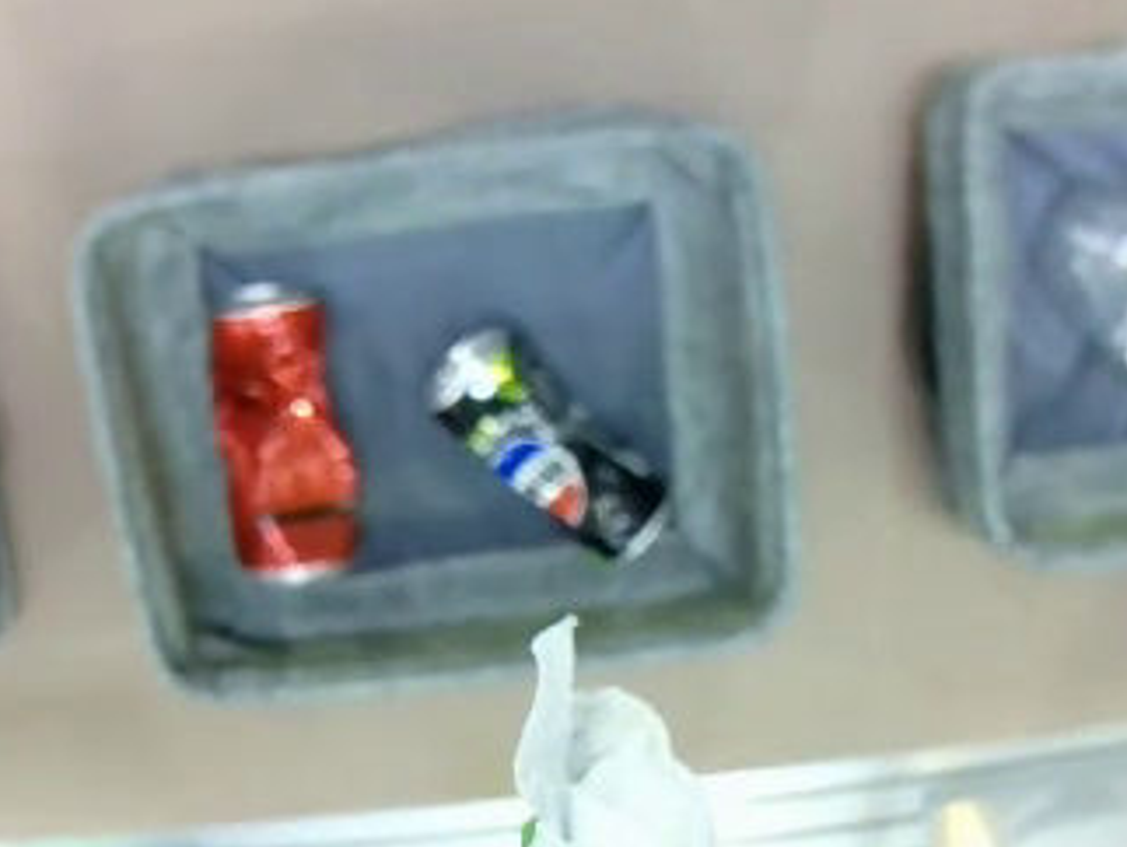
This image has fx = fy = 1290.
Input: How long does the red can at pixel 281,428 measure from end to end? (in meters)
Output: Probably 0.131 meters.
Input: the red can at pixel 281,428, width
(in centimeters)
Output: Probably around 5.4 centimeters.
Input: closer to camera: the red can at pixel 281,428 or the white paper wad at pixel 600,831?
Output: Should be the white paper wad.
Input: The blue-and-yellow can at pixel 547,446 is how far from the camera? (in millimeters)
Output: The blue-and-yellow can at pixel 547,446 sits about 555 millimeters away.
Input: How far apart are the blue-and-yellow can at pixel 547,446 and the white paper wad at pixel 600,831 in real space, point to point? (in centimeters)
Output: Best guess: 43.9 centimeters.
